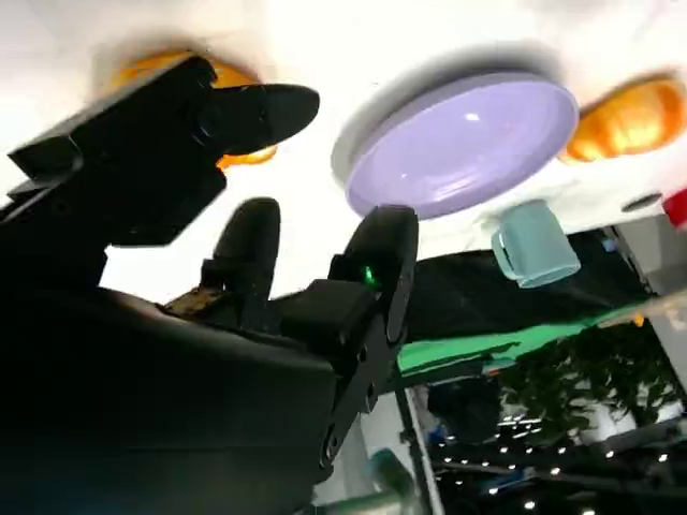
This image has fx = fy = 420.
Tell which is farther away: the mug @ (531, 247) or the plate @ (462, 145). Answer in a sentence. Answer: Ranking the mug @ (531, 247) and the plate @ (462, 145) by depth, the farther comes out as the mug.
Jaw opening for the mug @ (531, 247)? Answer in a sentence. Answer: Side to side, the width of the mug @ (531, 247) is about 87 mm.
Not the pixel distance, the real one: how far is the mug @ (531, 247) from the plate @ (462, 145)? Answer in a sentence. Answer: From the mug @ (531, 247) to the plate @ (462, 145) it is 215 mm.
